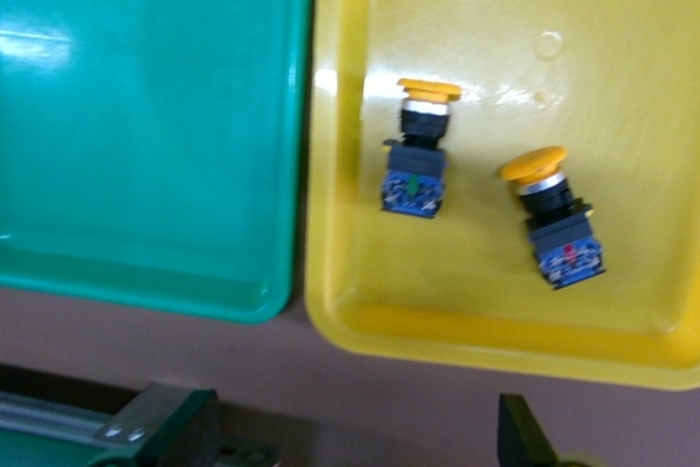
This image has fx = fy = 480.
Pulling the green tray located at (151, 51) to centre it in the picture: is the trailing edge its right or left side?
left

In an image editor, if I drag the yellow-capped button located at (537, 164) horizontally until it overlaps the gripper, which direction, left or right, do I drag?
left

